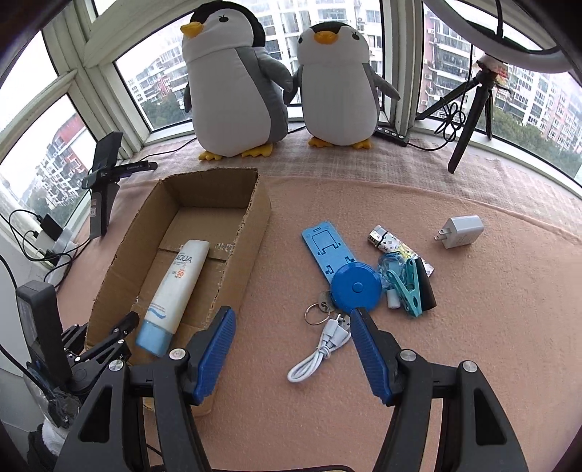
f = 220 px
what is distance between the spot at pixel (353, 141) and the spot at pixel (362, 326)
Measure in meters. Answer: Around 0.314 meters
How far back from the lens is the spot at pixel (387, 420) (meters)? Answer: Around 0.145 meters
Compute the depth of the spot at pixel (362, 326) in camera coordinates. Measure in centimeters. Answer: Around 9.5 centimeters
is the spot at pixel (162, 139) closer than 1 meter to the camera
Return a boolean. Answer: True
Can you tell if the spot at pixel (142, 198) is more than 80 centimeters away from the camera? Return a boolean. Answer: False
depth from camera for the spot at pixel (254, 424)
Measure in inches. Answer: Around 6.4 inches
